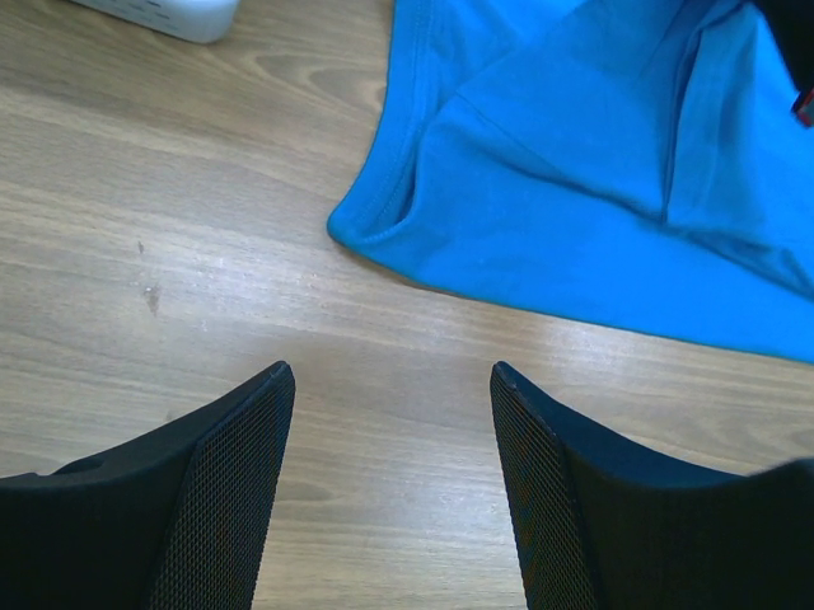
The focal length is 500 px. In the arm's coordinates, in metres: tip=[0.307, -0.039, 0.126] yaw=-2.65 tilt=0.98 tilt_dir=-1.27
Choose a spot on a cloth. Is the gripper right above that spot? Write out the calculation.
Cloth: at (598, 162)
Where the gripper would land: (342, 364)
Offset right in the picture ≈ 0.152 m
Offset up in the picture ≈ 0.119 m
Picture right, in the arm's axes = (cos(yaw), sin(yaw)) = (cos(-2.65), sin(-2.65)) = (-0.882, -0.472)
Picture up, in the arm's axes = (-sin(yaw), cos(yaw)) = (0.472, -0.882)
Move = offset right * picture right + offset up * picture up = 0.152 * (-0.882, -0.472) + 0.119 * (0.472, -0.882) = (-0.078, -0.177) m
New position = tip + move = (0.307, -0.039) + (-0.078, -0.177) = (0.229, -0.216) m
Distance to move = sqrt((-0.078)^2 + (-0.177)^2) = 0.193 m
Lined up (within 0.02 m)? 0.193 >= 0.02, so no
